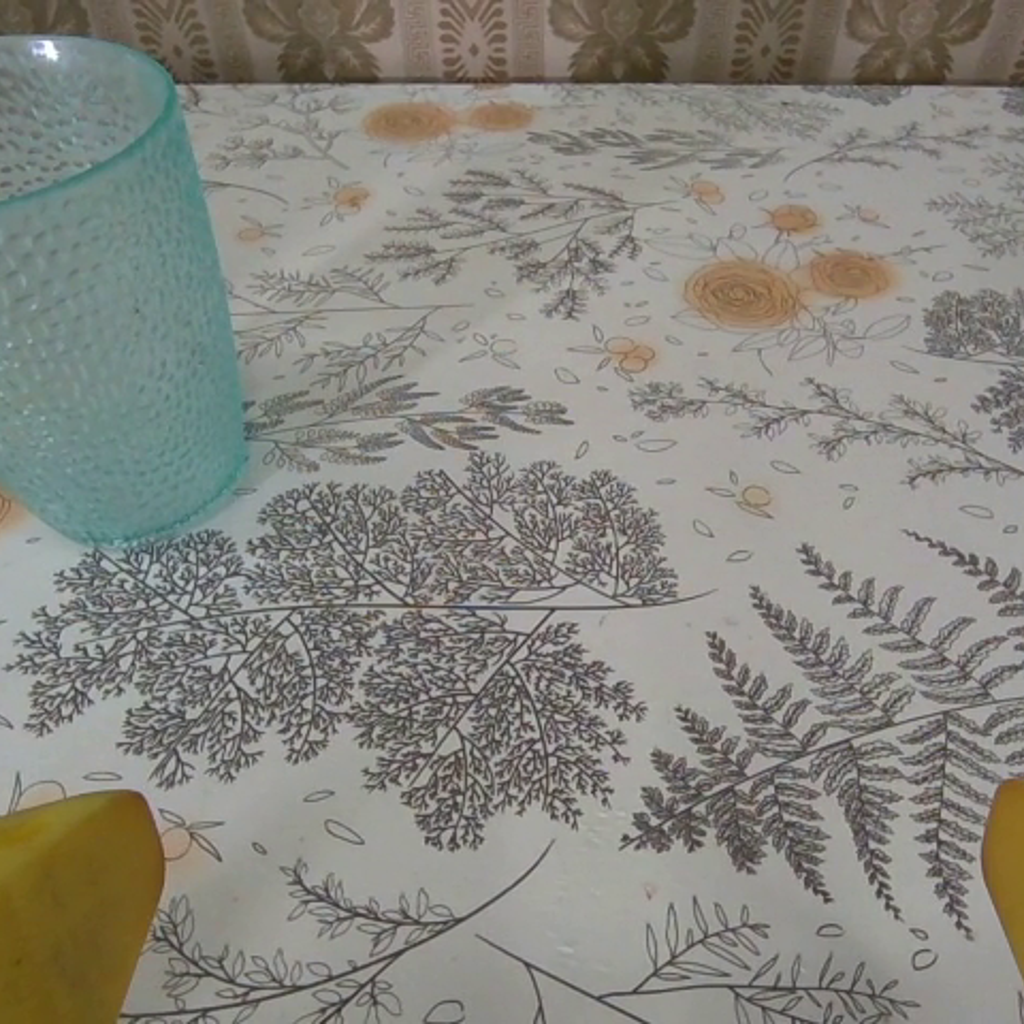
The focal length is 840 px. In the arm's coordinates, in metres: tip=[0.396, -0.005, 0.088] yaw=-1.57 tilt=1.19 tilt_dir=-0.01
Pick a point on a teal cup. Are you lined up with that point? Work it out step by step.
Teal cup: pixel (45, 278)
Going straight down, the gripper lands at: (568, 991)
Error right in the image ≈ -0.090 m
Error up in the image ≈ 0.092 m
Image right, in the arm's axes = (cos(yaw), sin(yaw)) = (cos(-1.57), sin(-1.57)) = (0.001, -1.000)
Image up, in the arm's axes = (-sin(yaw), cos(yaw)) = (1.000, 0.001)
Move = error right * image right + error up * image up = -0.090 * (0.001, -1.000) + 0.092 * (1.000, 0.001) = (0.092, 0.090) m
New position = tip + move = (0.396, -0.005) + (0.092, 0.090) = (0.488, 0.085) m
Distance to move = sqrt(0.092^2 + 0.090^2) = 0.129 m
Lined up (within 0.02 m)? 0.129 >= 0.02, so no
